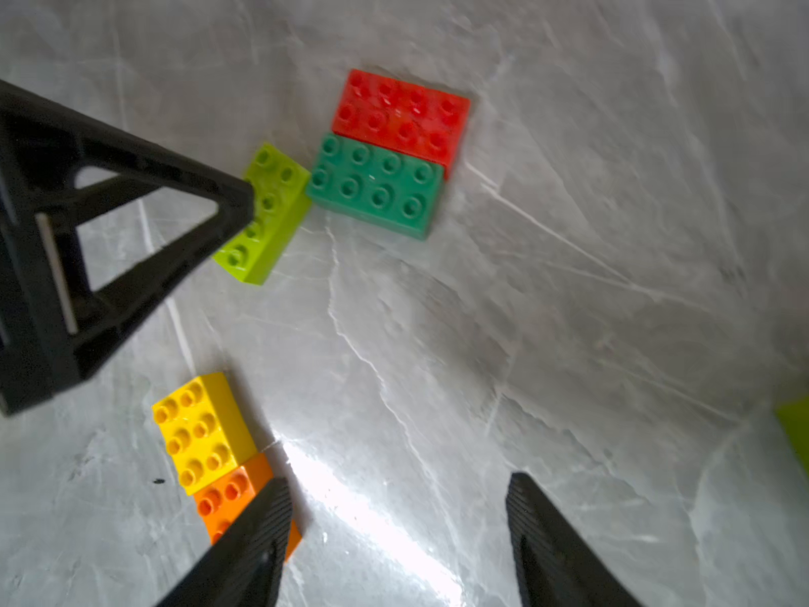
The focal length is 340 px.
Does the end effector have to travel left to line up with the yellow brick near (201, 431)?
Yes.
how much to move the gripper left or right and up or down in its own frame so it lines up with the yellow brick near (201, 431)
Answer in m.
It's 0.098 metres left and 0.045 metres down in the gripper's frame.
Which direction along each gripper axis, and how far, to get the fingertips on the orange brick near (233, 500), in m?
Measured from the fingertips in gripper coordinates, the orange brick near (233, 500) lies 0.078 metres left, 0.068 metres down and 0.046 metres forward.
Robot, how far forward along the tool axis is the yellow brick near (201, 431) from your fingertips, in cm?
About 6.5 centimetres along the axis.
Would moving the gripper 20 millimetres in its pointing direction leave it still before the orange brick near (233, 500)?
Yes.
